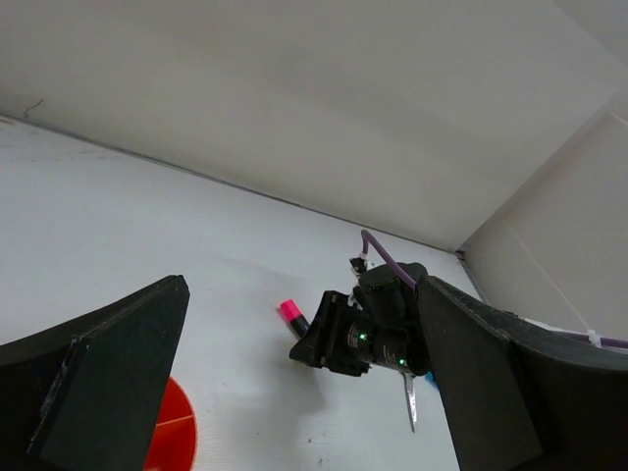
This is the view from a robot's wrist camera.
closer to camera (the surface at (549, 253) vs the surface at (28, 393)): surface at (28, 393)
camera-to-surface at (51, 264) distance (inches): 18.8
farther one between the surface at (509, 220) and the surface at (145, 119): surface at (509, 220)
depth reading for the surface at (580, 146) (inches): 35.5
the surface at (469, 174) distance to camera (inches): 35.7
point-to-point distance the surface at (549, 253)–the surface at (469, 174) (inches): 10.8
